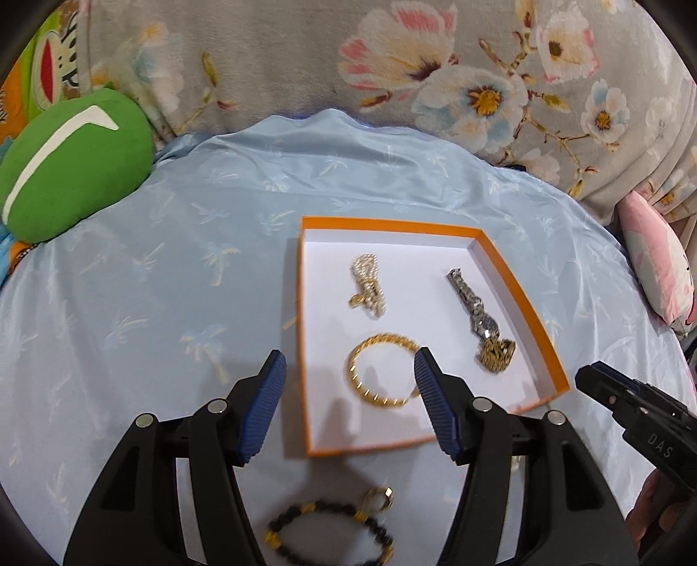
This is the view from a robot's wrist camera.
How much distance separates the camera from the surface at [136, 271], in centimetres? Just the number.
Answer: 21.0
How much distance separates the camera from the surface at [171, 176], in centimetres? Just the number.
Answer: 31.2
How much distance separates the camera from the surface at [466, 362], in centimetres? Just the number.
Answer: 19.7
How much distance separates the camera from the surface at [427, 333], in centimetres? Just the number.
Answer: 21.3
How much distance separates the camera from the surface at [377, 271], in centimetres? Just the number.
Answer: 24.4
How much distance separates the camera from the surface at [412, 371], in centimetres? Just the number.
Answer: 18.7
